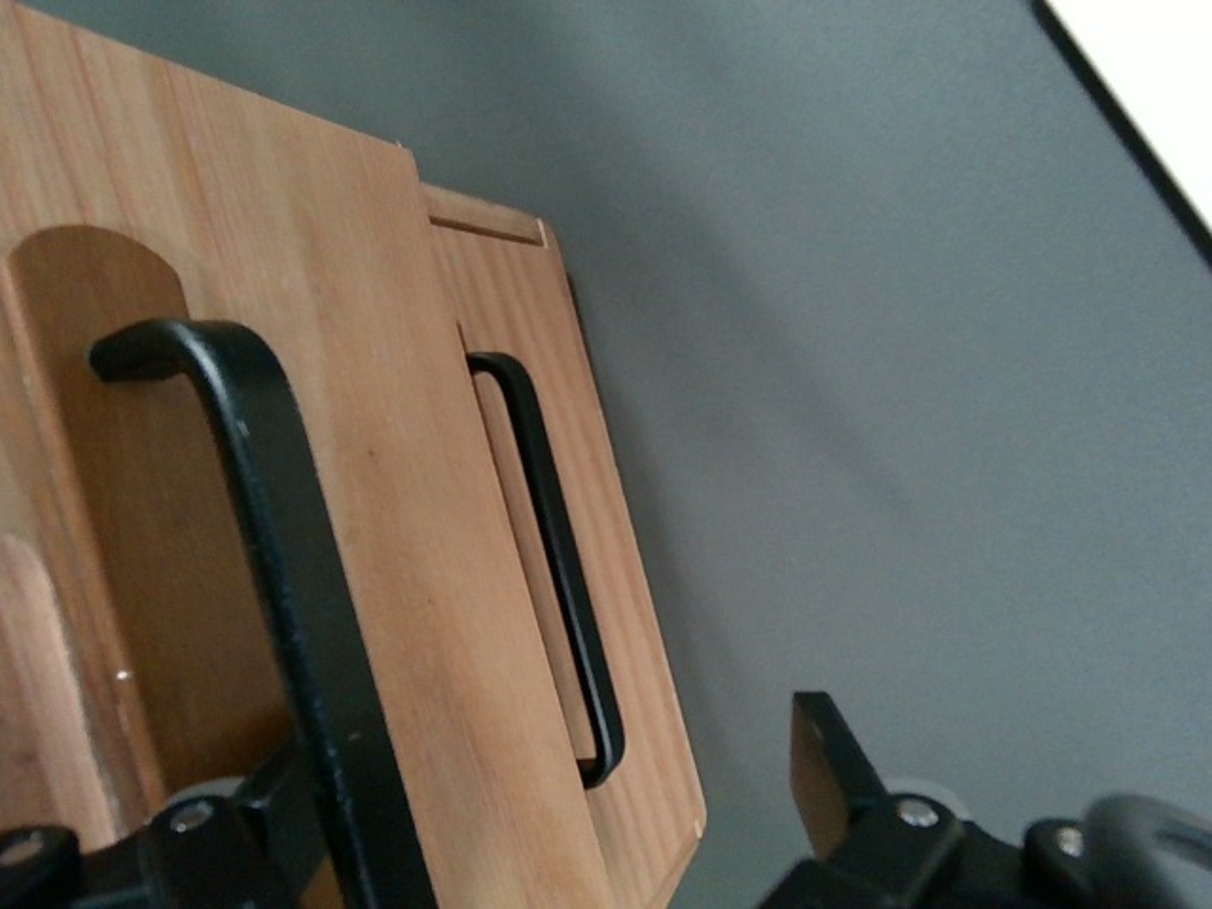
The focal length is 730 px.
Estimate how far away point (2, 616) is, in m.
0.12
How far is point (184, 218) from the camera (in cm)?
15.0
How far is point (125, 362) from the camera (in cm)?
12.0
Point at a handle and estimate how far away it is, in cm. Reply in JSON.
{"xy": [516, 383], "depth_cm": 26.7}
